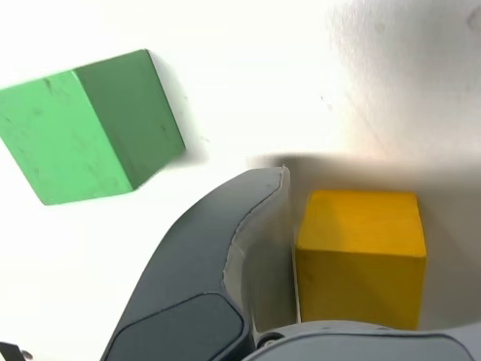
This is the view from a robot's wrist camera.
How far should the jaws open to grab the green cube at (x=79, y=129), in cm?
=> 3.9
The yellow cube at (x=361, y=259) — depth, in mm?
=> 116
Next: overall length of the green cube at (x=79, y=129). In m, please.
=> 0.055
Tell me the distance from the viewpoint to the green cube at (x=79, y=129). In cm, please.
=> 11.3
